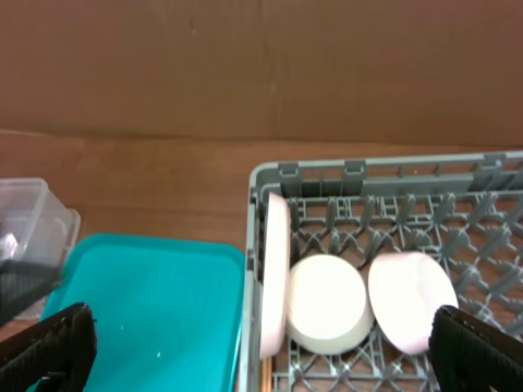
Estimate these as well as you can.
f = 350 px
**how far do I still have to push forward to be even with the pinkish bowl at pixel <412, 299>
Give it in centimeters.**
23.1

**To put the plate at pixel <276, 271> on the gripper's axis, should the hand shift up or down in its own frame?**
down

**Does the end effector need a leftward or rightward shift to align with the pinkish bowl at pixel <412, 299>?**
right

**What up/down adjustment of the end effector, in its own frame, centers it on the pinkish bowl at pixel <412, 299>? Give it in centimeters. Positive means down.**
19.3

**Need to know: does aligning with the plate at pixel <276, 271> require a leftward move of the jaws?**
Nope

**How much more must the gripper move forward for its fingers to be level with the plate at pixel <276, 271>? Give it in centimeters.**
19.7

